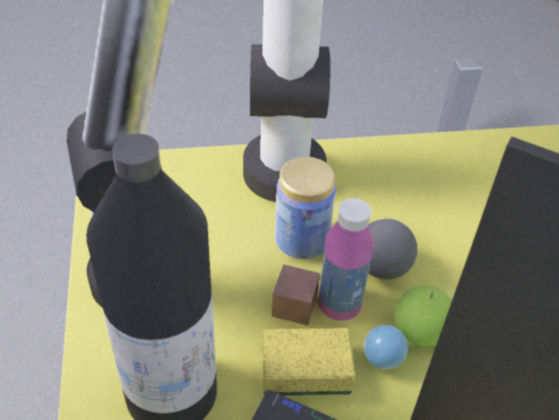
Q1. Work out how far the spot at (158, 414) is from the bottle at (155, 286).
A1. 0.185 m

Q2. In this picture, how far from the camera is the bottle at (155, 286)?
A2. 0.501 m

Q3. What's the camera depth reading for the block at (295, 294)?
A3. 0.725 m

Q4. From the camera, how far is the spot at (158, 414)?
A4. 0.634 m

